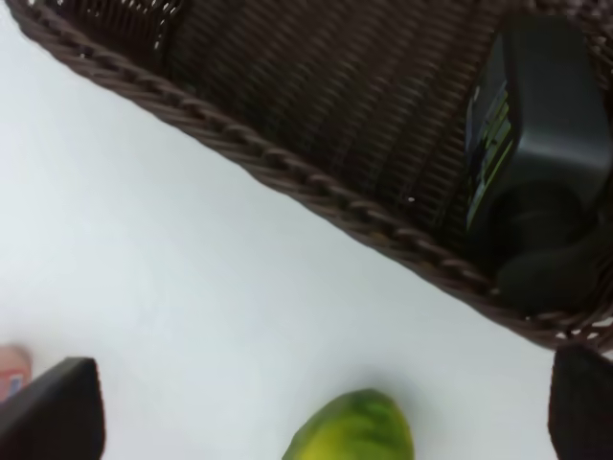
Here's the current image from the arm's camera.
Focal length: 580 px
Depth to the grey bottle near (536, 125), please. 20.6 cm
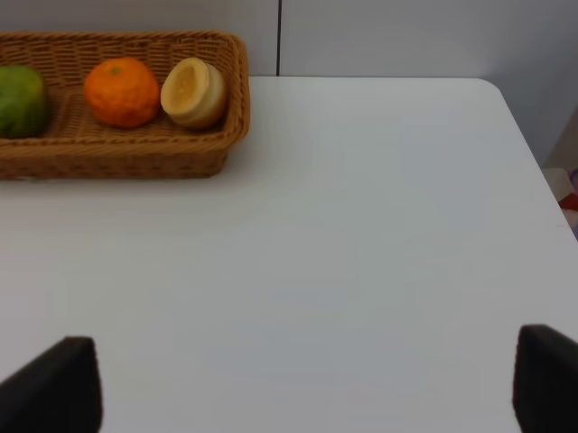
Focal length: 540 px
Depth to the orange-tan basket near (118, 158), please. 51.0 cm
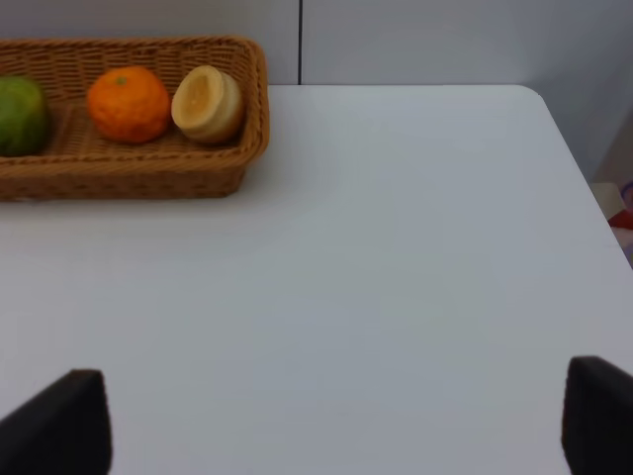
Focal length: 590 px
Depth to the orange-tan basket near (130, 176), please. 51.1 cm
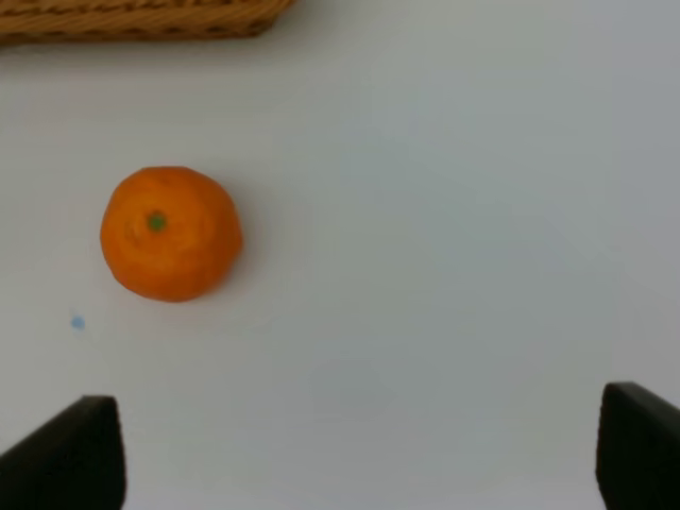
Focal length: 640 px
Depth to the spot at (238, 276), please. 37.7 cm
